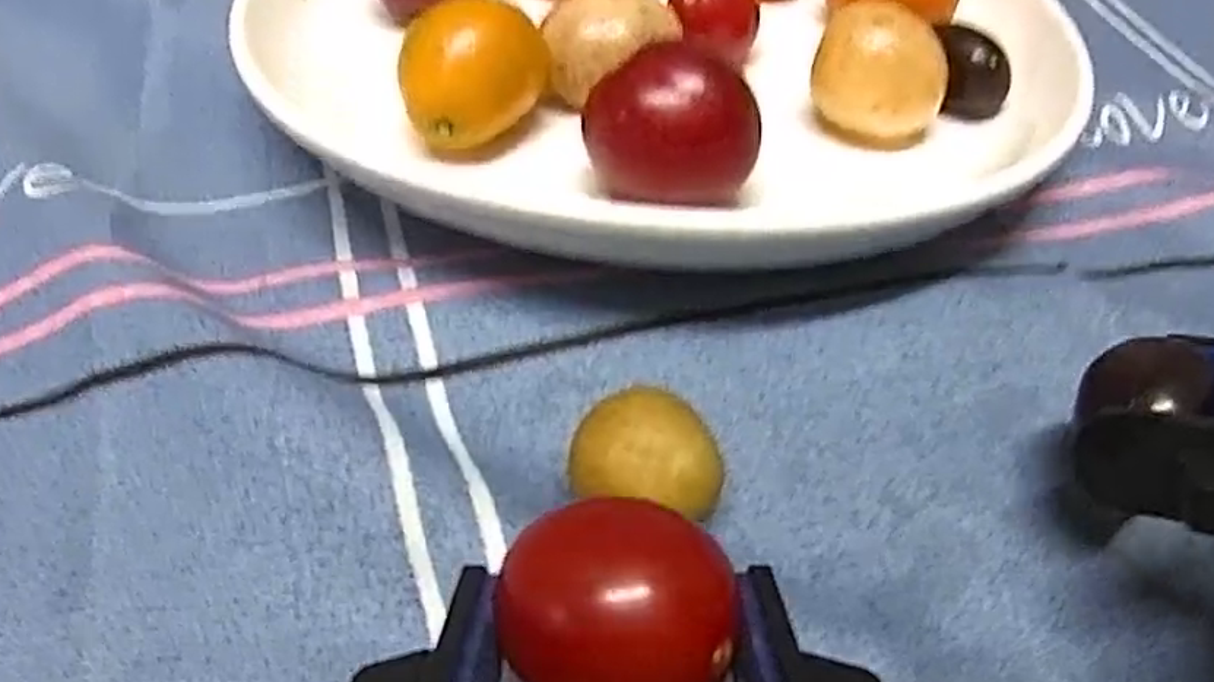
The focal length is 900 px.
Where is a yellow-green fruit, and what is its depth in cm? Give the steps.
Pixel: (640, 444)
Opposite edges: (574, 433), (721, 463)
Size in the image = sqrt((721 - 574)^2 + (463 - 433)^2) = 150 px
Physical size: about 2.6 cm
Distance = focal length * physical size / size in the image = 900 * 2.6 / 150 = 15.6 cm
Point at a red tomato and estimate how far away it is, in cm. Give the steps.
Pixel: (615, 596)
Opposite edges: (495, 613), (738, 613)
Size in the image = 738 - 495 = 243 px
Physical size: about 3.1 cm
Distance = focal length * physical size / size in the image = 900 * 3.1 / 243 = 11.5 cm
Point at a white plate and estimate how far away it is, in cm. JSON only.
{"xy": [316, 50], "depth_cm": 24.8}
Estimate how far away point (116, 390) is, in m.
0.170
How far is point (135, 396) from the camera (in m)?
0.169
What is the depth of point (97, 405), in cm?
16.9
